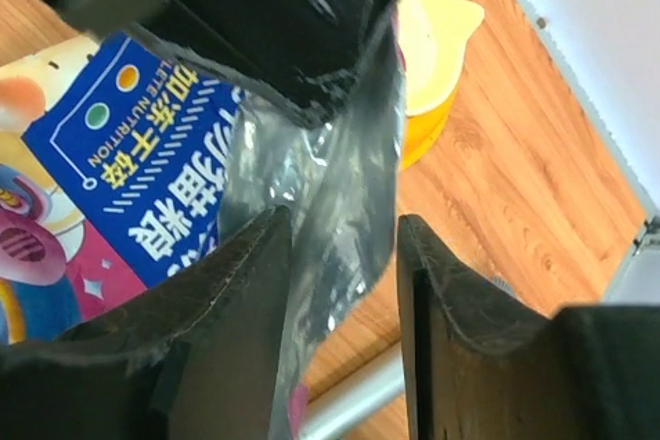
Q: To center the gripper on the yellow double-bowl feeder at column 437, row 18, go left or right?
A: Right
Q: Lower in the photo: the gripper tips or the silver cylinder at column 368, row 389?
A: The silver cylinder at column 368, row 389
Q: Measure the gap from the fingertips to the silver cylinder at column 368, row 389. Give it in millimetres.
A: 328 millimetres
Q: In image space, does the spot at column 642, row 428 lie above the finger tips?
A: No
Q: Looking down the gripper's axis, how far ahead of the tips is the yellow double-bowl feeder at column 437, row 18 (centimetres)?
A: 30 centimetres
